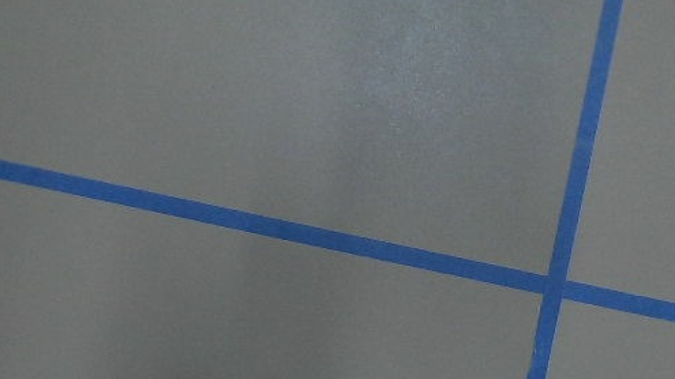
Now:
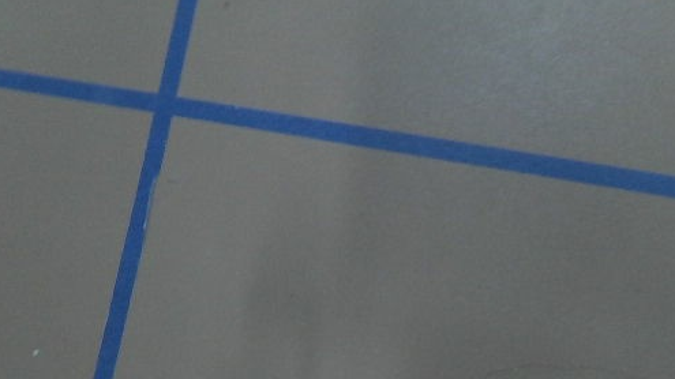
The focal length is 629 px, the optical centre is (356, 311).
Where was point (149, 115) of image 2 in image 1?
out of view
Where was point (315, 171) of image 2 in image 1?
out of view
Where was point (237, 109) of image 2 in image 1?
out of view
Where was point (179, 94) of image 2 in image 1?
out of view
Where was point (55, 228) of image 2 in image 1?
out of view
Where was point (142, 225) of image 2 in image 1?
out of view
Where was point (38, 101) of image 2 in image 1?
out of view
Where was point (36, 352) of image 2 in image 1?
out of view
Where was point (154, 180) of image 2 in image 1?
out of view
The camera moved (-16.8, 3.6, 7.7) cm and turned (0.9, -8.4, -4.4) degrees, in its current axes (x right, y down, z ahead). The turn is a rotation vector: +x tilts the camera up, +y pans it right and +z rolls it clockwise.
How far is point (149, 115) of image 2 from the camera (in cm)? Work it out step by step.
Match in image 1: out of view, so can't triangulate
Estimated depth ≈ 30.2 cm
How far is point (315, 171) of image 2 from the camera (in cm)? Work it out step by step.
Match in image 1: out of view, so can't triangulate
Estimated depth ≈ 29.0 cm
